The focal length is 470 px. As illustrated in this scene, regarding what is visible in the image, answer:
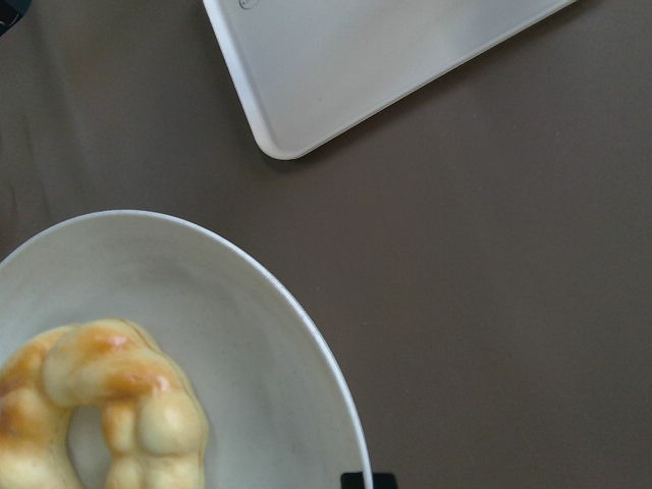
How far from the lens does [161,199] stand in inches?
18.15

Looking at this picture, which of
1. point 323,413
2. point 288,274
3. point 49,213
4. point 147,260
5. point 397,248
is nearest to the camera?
point 323,413

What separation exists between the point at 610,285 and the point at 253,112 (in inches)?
12.08

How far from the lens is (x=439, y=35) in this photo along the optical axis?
0.350m

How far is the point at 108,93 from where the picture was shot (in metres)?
0.500

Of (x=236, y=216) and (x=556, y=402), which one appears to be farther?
(x=236, y=216)

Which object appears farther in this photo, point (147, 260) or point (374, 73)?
point (374, 73)

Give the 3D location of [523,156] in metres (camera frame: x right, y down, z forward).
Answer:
(0.135, -0.060, 0.326)

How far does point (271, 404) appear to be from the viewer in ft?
0.595

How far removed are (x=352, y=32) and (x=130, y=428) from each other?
1.073 ft

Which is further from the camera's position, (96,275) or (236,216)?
(236,216)

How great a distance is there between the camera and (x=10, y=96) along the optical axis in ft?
1.864

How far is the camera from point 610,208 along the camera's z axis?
30.3cm

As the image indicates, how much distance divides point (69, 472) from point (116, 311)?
0.066 meters

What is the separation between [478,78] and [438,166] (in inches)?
2.68

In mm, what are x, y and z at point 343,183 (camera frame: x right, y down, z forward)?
(13, -48, 381)

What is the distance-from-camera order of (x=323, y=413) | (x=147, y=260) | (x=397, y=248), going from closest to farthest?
1. (x=323, y=413)
2. (x=147, y=260)
3. (x=397, y=248)

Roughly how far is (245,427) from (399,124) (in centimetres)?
25.8

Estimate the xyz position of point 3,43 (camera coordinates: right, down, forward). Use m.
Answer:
(-0.402, -0.248, 0.581)

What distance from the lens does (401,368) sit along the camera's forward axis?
0.354 m

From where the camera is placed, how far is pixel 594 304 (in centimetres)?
30.4

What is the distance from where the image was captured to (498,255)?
329 millimetres

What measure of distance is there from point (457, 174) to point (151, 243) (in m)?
0.234
